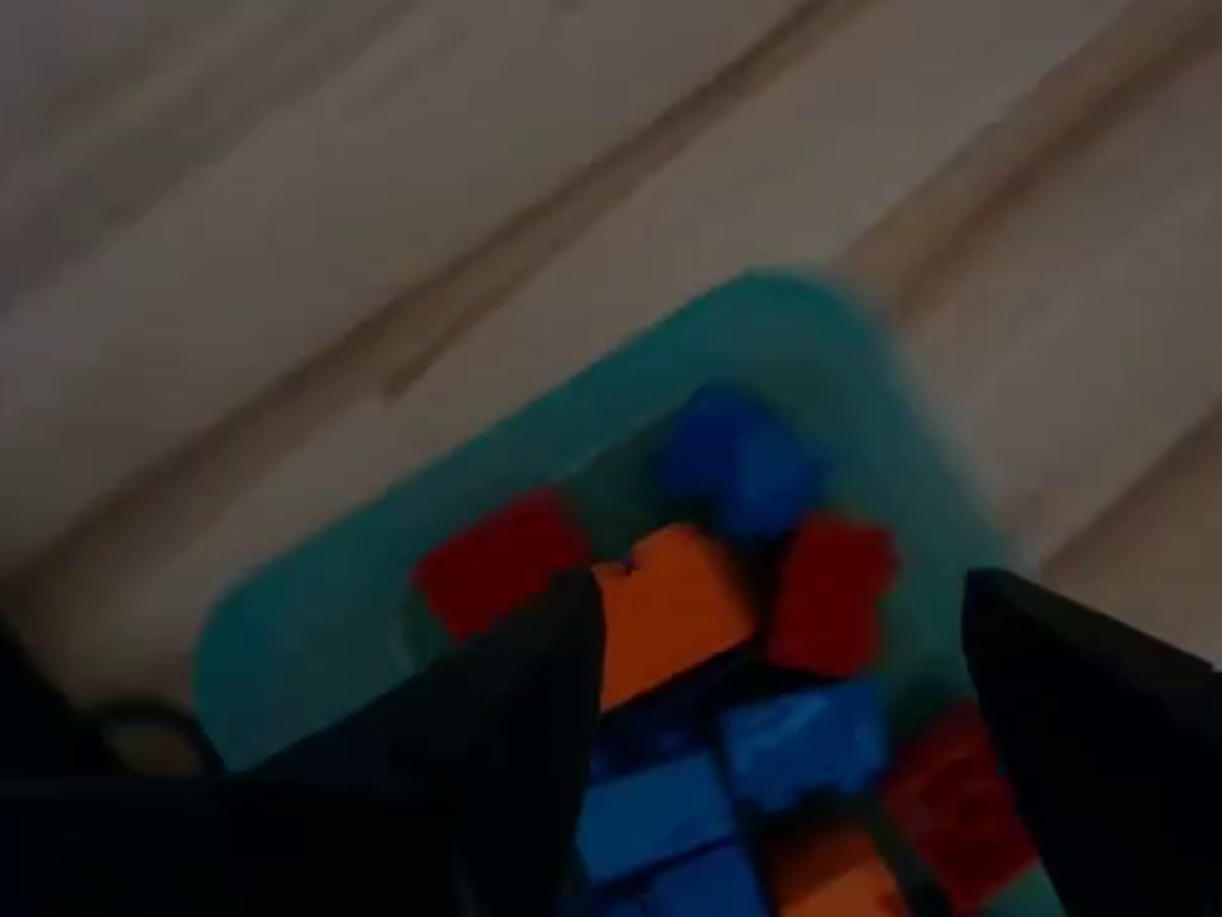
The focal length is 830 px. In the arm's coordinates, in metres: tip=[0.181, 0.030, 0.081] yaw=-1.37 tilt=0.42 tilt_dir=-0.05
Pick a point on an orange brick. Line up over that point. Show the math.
Orange brick: pixel (675, 602)
Where the gripper would land: (745, 579)
Error right in the image ≈ -0.014 m
Error up in the image ≈ -0.003 m
Image right, in the arm's axes = (cos(yaw), sin(yaw)) = (cos(-1.37), sin(-1.37)) = (0.199, -0.980)
Image up, in the arm's axes = (-sin(yaw), cos(yaw)) = (0.980, 0.199)
Move = error right × image right + error up × image up = -0.014 × (0.199, -0.980) + (-0.003) × (0.980, 0.199) = (-0.006, 0.013) m
New position = tip + move = (0.181, 0.030) + (-0.006, 0.013) = (0.175, 0.043) m
Distance to move = √((-0.006)² + 0.013²) = 0.014 m
Already lined up (within 0.02 m)? 0.014 < 0.02, so yes
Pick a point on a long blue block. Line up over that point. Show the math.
Long blue block: pixel (658, 813)
Where the gripper would land: (745, 579)
Error right in the image ≈ -0.016 m
Error up in the image ≈ -0.048 m
Image right, in the arm's axes = (cos(yaw), sin(yaw)) = (cos(-1.37), sin(-1.37)) = (0.199, -0.980)
Image up, in the arm's axes = (-sin(yaw), cos(yaw)) = (0.980, 0.199)
Move = error right × image right + error up × image up = -0.016 × (0.199, -0.980) + (-0.048) × (0.980, 0.199) = (-0.050, 0.006) m
New position = tip + move = (0.181, 0.030) + (-0.050, 0.006) = (0.131, 0.036) m
Distance to move = √((-0.050)² + 0.006²) = 0.050 m
Already lined up (within 0.02 m)? 0.050 ≥ 0.02, so no
